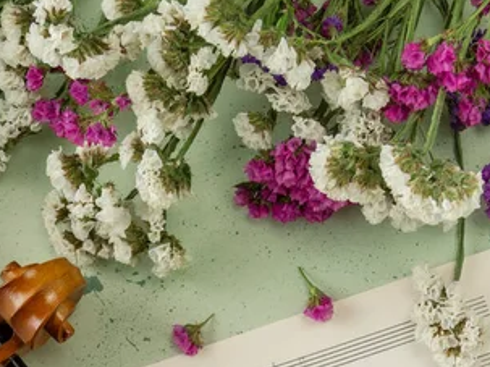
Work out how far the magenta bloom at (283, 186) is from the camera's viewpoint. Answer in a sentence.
The camera is separated from the magenta bloom at (283, 186) by 80.5 centimetres.
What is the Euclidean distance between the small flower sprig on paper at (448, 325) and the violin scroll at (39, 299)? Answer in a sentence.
Measured point to point, the small flower sprig on paper at (448, 325) and the violin scroll at (39, 299) are 16.1 centimetres apart.
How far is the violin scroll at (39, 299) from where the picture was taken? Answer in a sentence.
The camera is separated from the violin scroll at (39, 299) by 77.0 centimetres.
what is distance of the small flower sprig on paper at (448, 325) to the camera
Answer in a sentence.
The small flower sprig on paper at (448, 325) sits 80.2 centimetres from the camera.
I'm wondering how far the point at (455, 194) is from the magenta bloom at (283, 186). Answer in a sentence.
The distance from the magenta bloom at (283, 186) to the point at (455, 194) is 10.3 centimetres.
